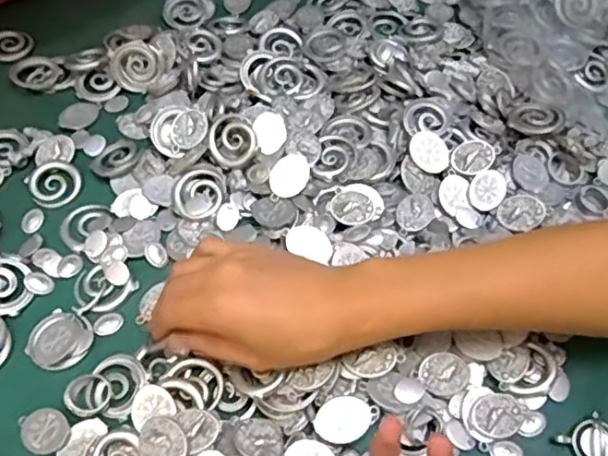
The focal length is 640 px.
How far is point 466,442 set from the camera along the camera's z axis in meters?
0.369

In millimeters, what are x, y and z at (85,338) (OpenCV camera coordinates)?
(-140, 71, 409)

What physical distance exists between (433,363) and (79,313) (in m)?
0.229

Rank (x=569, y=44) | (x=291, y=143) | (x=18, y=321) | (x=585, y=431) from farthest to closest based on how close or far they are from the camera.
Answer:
(x=569, y=44) > (x=291, y=143) > (x=18, y=321) > (x=585, y=431)

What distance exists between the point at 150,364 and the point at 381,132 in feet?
0.778

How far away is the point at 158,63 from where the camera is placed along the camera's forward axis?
52.8cm

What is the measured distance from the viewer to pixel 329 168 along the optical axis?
1.508 feet

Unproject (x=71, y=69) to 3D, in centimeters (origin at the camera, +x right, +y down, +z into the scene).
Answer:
(-19.6, -13.3, 53.9)

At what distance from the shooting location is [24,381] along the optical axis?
395 mm

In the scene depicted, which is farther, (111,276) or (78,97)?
(78,97)

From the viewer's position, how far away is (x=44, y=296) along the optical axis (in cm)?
42.9

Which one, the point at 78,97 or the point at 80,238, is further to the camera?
the point at 78,97

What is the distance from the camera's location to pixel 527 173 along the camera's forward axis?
45.7 cm

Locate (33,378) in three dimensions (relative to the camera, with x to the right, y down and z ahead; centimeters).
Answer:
(-16.7, 9.3, 39.6)

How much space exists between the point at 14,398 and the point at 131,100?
9.92 inches

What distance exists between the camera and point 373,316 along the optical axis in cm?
34.3

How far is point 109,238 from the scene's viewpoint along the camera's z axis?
1.455ft

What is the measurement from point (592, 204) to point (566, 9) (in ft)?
0.654

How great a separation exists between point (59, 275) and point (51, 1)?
12.06 inches

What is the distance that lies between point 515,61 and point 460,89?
2.05 inches

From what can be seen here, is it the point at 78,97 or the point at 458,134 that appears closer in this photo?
the point at 458,134

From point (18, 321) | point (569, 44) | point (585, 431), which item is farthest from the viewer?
point (569, 44)

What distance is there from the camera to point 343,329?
0.343m
